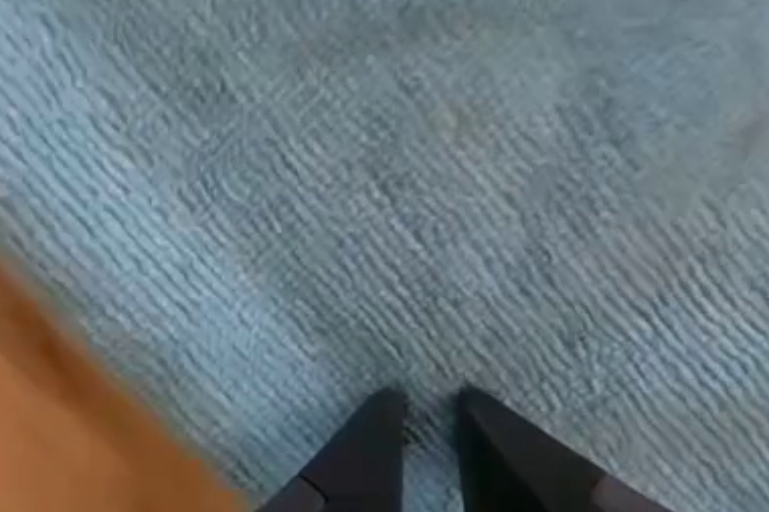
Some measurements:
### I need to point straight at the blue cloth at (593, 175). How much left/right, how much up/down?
right: 2cm, up: 4cm

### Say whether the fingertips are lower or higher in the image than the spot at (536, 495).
higher

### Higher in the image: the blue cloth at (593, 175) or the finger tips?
the blue cloth at (593, 175)

